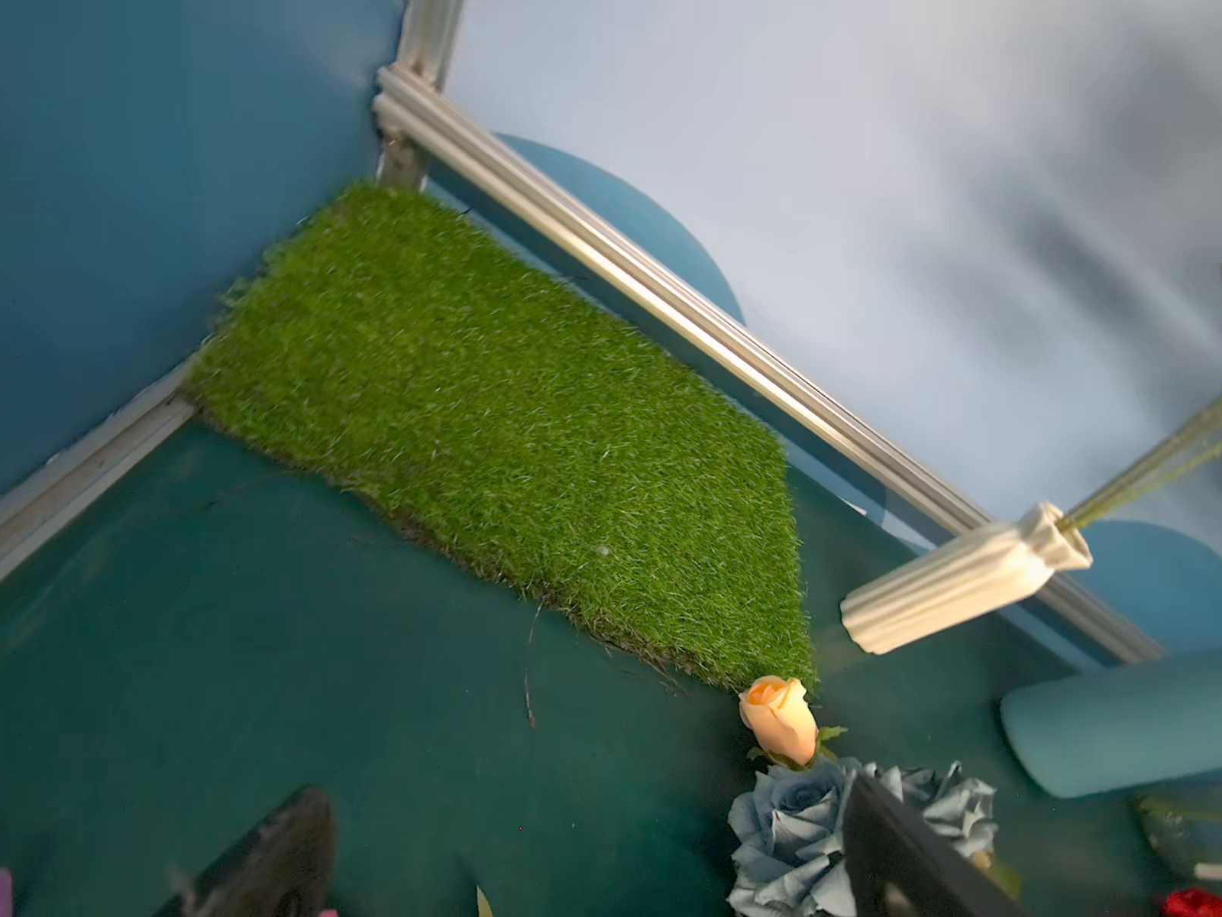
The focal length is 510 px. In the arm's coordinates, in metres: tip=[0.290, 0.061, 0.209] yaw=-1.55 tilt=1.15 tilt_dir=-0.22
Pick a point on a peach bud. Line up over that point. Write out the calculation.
Peach bud: pixel (780, 718)
Where the gripper would land: (381, 847)
Error right in the image ≈ 0.226 m
Error up in the image ≈ 0.069 m
Image right, in the arm's axes = (cos(yaw), sin(yaw)) = (cos(-1.55), sin(-1.55)) = (0.021, -1.000)
Image up, in the arm's axes = (-sin(yaw), cos(yaw)) = (1.000, 0.021)
Move = error right × image right + error up × image up = 0.226 × (0.021, -1.000) + 0.069 × (1.000, 0.021) = (0.074, -0.225) m
Goal = tip + move = (0.290, 0.061) + (0.074, -0.225) = (0.364, -0.164) m
Distance to move = √(0.074² + (-0.225)²) = 0.237 m
Lined up to begin with (within 0.02 m)? 0.237 ≥ 0.02, so no
